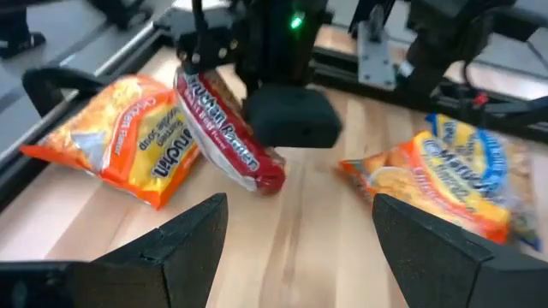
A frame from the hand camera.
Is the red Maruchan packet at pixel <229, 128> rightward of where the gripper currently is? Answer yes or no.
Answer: no
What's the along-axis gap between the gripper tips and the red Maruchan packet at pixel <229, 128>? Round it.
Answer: 0.10 metres
